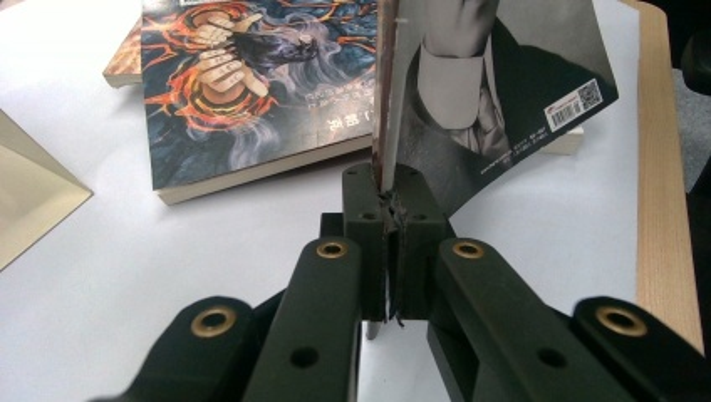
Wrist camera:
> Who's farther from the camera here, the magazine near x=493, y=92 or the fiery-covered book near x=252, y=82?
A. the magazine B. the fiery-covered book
B
